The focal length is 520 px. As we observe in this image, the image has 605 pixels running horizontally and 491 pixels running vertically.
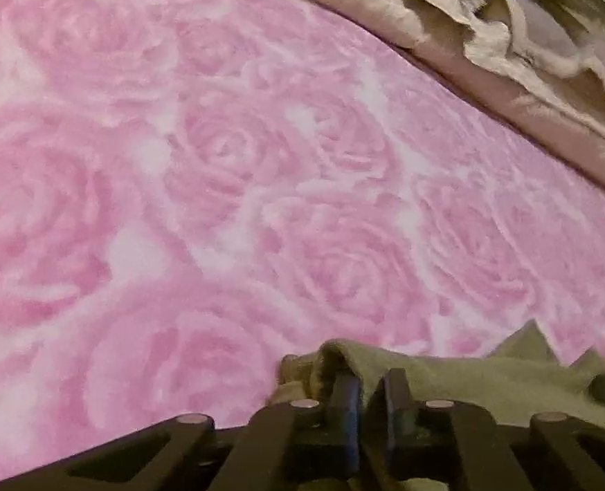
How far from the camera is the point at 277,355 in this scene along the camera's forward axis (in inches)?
7.77

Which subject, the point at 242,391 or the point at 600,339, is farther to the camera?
the point at 600,339

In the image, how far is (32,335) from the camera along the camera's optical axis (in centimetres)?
14.7

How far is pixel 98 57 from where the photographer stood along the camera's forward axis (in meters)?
0.266

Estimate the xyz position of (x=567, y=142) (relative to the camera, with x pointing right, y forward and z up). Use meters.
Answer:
(0.372, 0.659, 0.151)

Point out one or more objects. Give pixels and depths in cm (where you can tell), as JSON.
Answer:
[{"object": "olive garment", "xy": [491, 366]}, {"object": "pink rose-patterned bed", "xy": [118, 201], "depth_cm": 20.7}]

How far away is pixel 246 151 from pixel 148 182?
0.073m

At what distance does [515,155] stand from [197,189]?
1.481ft

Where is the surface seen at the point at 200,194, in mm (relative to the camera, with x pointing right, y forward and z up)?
(-48, 239, 24)

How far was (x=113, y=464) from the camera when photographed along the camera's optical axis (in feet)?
0.260

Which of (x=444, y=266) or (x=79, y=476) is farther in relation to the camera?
(x=444, y=266)

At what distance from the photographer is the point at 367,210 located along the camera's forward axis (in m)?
0.305

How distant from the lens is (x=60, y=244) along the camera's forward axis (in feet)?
0.579

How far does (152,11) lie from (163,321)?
25.2 centimetres

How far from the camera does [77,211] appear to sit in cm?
19.1

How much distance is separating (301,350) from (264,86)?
0.675 ft

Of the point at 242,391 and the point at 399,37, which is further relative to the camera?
the point at 399,37

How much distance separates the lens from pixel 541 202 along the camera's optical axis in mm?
512
